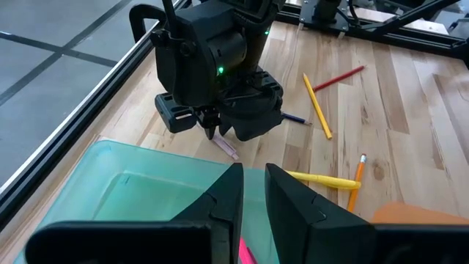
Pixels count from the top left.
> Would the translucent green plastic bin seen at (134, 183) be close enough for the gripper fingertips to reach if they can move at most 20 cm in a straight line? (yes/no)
no
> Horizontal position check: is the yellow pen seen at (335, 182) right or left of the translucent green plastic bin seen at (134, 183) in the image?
right
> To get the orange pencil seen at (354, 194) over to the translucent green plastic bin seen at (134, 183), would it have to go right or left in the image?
left
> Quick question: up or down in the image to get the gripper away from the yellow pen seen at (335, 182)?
up
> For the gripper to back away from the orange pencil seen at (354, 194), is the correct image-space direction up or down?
up
